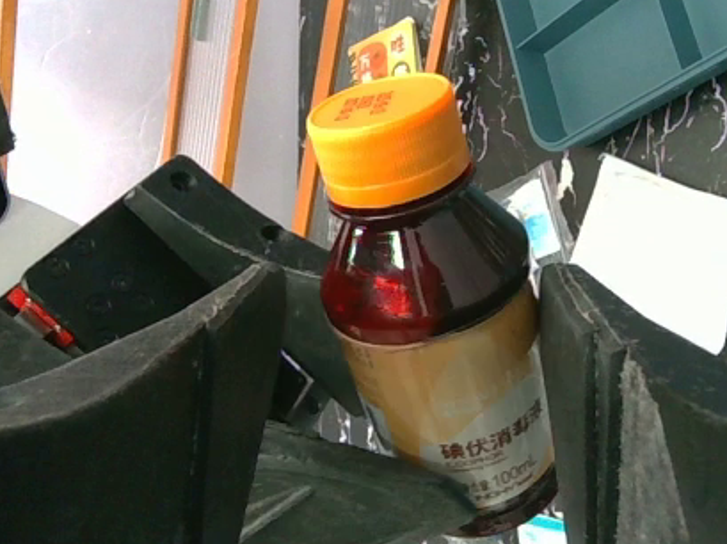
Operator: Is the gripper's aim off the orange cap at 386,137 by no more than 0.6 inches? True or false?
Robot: false
